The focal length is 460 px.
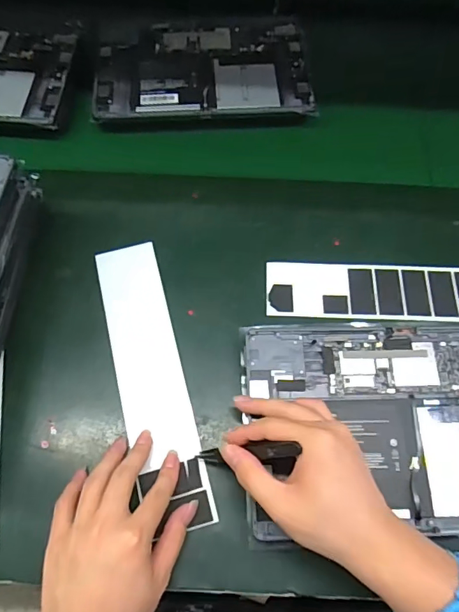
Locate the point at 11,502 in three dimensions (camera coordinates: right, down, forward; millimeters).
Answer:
(-179, 161, 372)

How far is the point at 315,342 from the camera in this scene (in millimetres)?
399

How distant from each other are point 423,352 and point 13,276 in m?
0.375

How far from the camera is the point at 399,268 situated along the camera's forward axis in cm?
45.6

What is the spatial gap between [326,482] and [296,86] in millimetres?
445

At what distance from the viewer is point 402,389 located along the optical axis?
388 mm

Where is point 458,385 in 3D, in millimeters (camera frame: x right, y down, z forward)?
(196, 68, 388)

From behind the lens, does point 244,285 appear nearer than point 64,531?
No

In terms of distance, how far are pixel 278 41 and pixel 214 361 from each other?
1.363 ft

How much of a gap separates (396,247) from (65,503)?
0.380 meters

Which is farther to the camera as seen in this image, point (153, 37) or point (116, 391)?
point (153, 37)

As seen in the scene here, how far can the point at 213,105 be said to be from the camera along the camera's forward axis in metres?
0.521

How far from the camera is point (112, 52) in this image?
552 mm

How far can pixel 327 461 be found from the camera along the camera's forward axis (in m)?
0.294

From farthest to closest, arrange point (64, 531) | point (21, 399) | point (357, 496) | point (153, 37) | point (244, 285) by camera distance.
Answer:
point (153, 37)
point (244, 285)
point (21, 399)
point (64, 531)
point (357, 496)

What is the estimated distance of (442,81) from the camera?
557mm

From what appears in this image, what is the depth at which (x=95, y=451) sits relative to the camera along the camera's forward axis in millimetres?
386

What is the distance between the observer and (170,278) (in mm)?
449

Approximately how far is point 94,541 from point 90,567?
0.59 inches

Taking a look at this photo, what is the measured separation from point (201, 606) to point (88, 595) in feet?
0.675

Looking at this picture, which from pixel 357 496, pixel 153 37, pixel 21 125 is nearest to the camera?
pixel 357 496

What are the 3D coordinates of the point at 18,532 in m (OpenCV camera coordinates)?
(-0.169, 0.181, 0.364)
